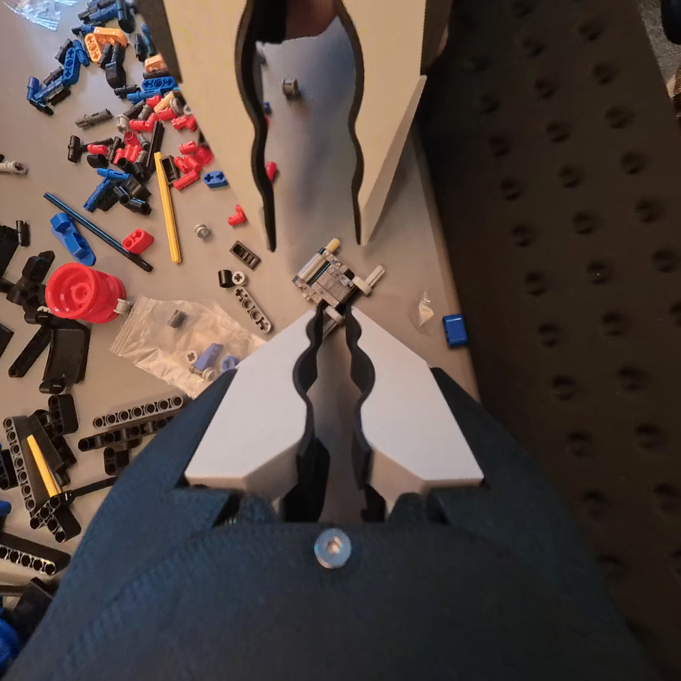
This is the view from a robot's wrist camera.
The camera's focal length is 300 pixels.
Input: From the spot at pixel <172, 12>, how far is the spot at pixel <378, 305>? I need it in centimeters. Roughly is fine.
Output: 12
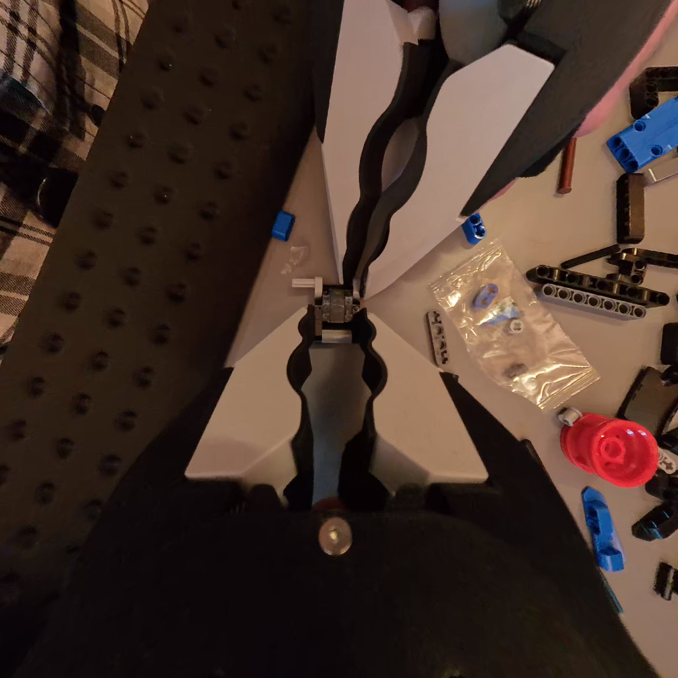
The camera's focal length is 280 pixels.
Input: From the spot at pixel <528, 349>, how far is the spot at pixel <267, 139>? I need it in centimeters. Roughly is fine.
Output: 18
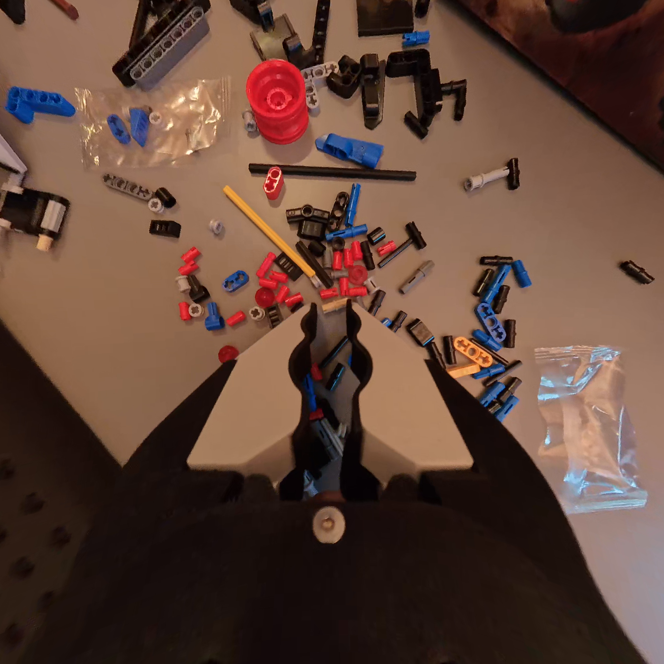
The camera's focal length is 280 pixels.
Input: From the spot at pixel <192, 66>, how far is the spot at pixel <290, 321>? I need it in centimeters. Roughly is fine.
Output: 17
